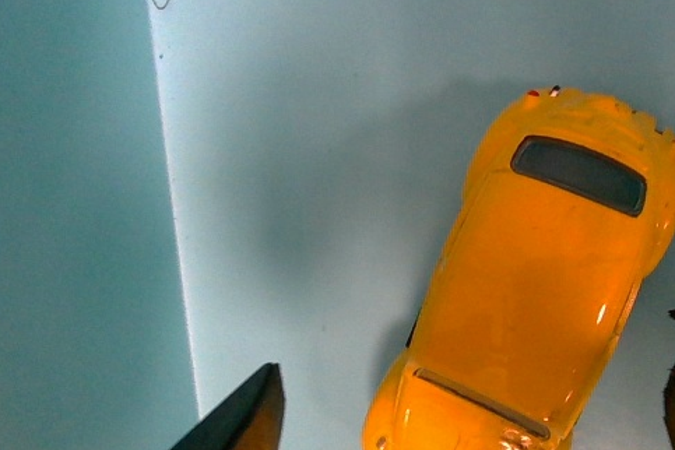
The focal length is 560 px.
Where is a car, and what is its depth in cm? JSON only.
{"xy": [575, 186], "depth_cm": 9.7}
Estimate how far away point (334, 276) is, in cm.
14.8
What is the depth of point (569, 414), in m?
0.097
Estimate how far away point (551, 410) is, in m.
0.096
